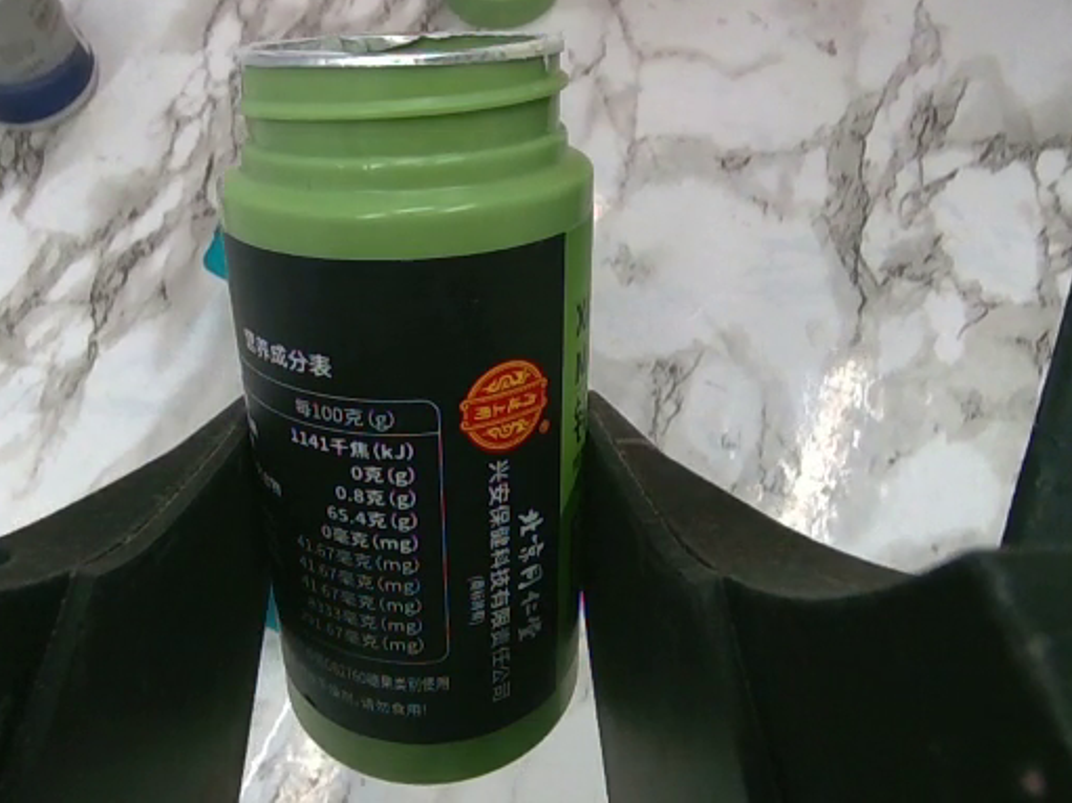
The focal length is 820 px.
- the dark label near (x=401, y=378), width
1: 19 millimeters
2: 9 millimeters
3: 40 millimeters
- 3
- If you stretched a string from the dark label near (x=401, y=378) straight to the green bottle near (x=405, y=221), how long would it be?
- 19 millimeters.
